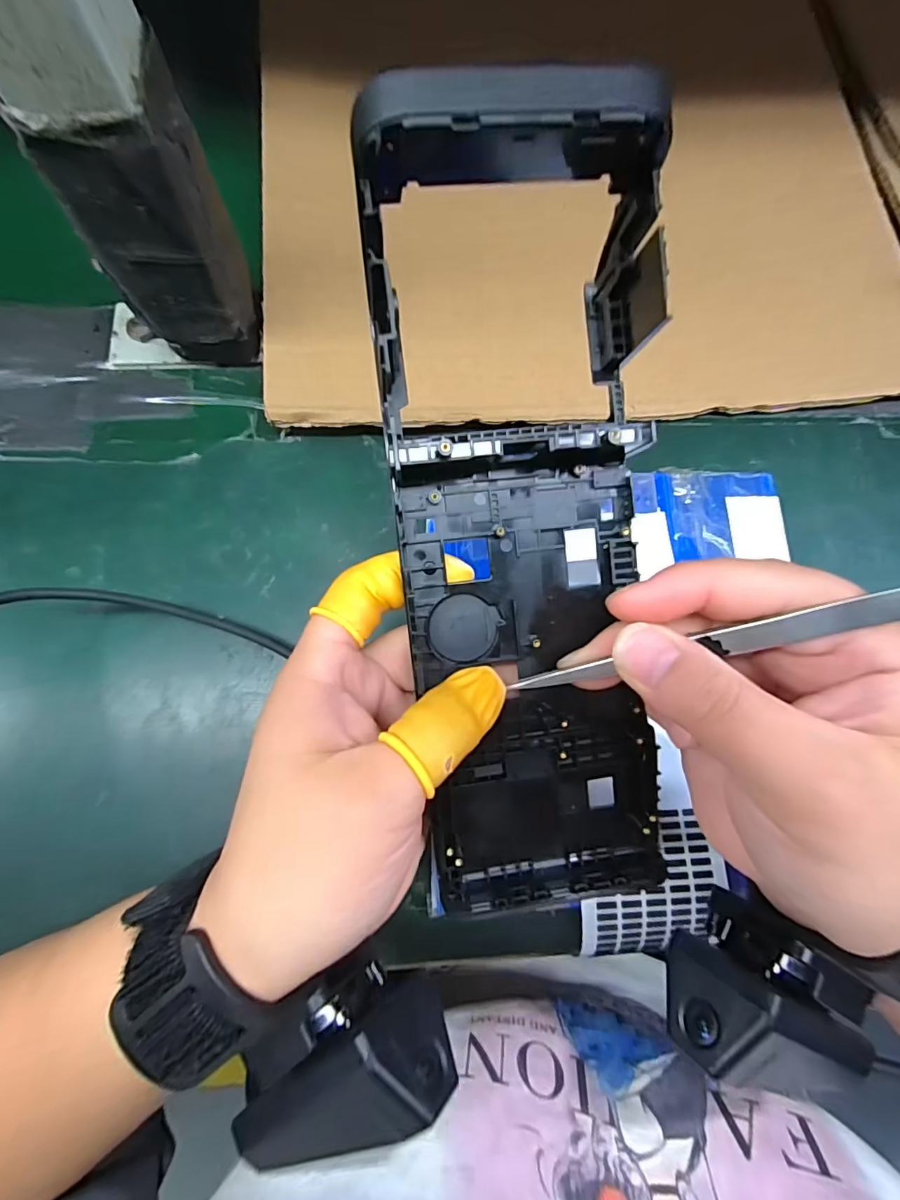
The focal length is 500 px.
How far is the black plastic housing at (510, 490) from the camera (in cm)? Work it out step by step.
Opposite edges: (510, 69), (510, 910)
Physical size ~ 25.2 cm
Apparent size = 910 - 69 = 841 px
Distance from the camera = focal length * physical size / apparent size = 500 * 25.2 / 841 = 15.0 cm
